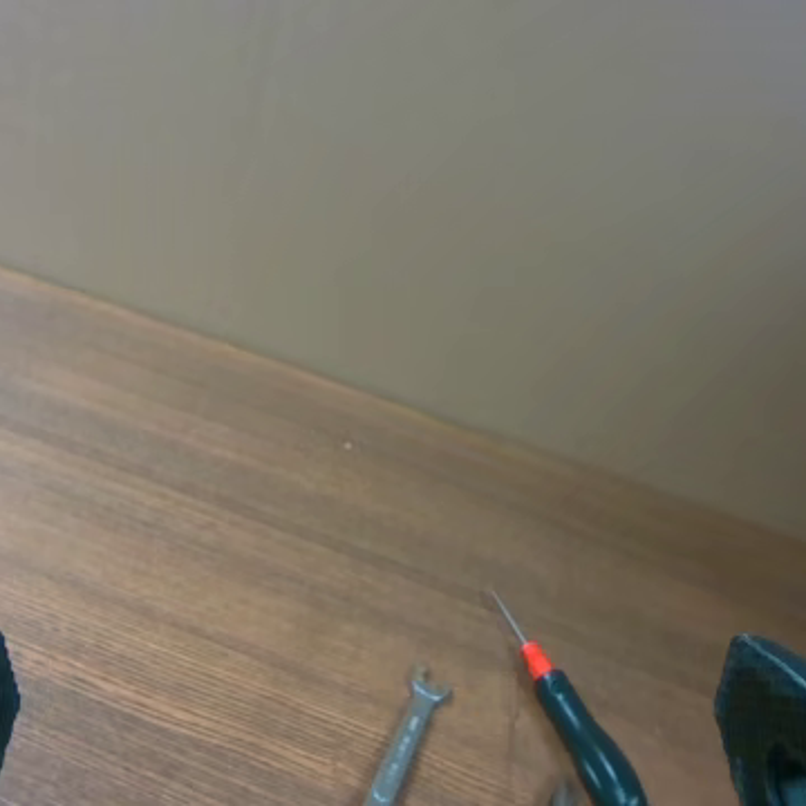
Input: For a viewer looking at a mirror reflection of this photo, which item sits on the left-hand side, the screwdriver at (603, 764) or the silver wrench at (428, 695)?
Output: the screwdriver
Input: If you cut the photo vertically between the silver wrench at (428, 695) and the screwdriver at (603, 764), would the screwdriver at (603, 764) be on the right-hand piece?
Output: yes
